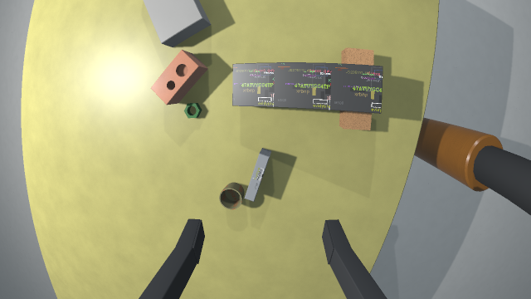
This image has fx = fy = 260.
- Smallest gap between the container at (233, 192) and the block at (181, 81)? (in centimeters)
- ~13 cm
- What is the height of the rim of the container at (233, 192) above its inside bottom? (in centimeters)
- ~2 cm
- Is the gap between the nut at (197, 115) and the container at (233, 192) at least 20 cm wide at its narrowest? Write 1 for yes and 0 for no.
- 0
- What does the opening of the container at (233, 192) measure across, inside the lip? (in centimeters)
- ~3 cm
